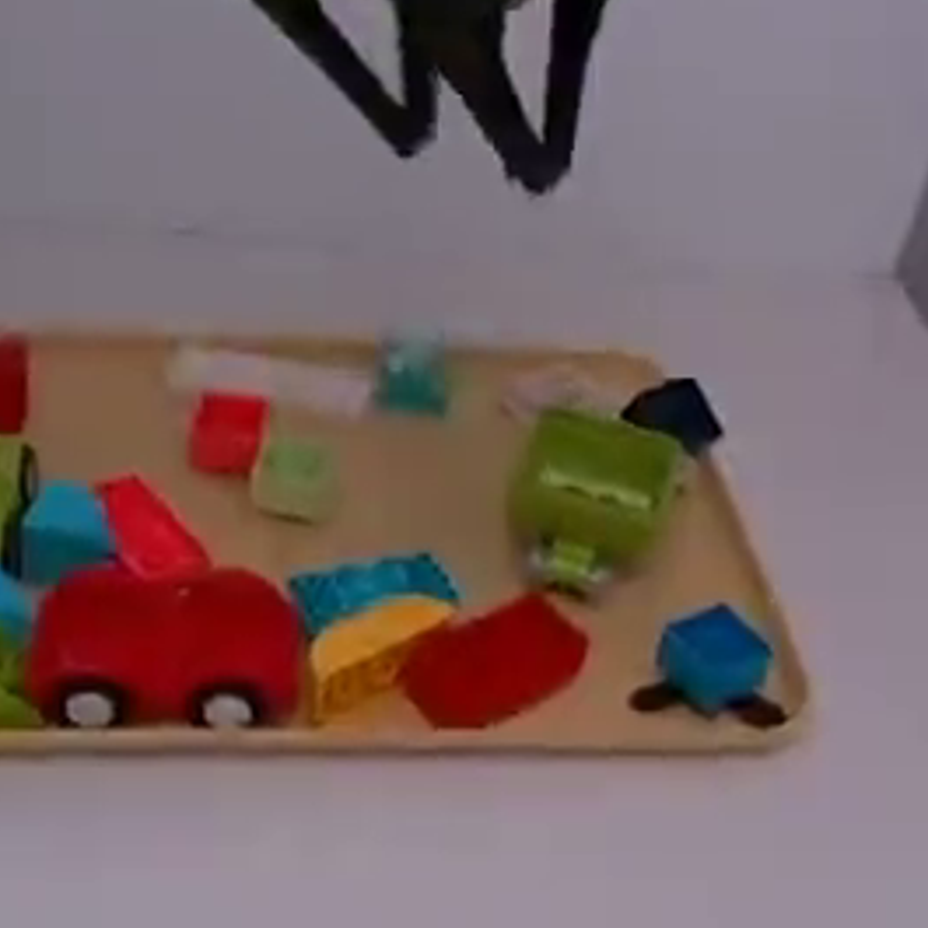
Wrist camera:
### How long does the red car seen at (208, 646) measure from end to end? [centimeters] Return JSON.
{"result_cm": 9.5}

